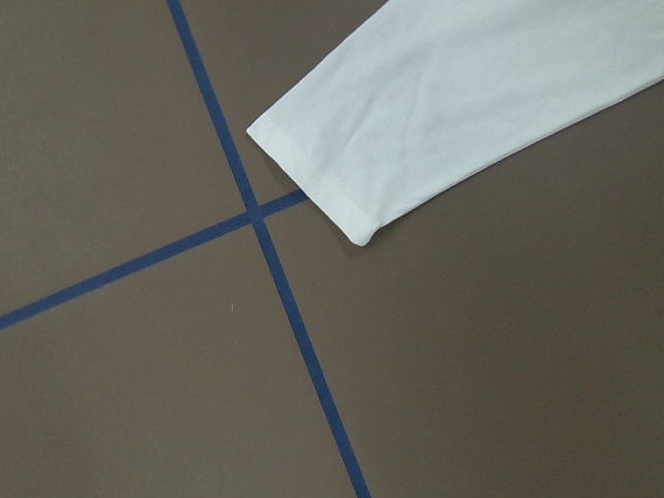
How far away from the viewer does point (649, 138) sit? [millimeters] 395 millimeters.
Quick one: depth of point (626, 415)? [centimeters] 39 centimeters.
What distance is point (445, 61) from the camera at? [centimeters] 41 centimeters.
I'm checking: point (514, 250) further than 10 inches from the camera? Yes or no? Yes.
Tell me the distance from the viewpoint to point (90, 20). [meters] 0.44 meters.
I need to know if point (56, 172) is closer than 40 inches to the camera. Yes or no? Yes.
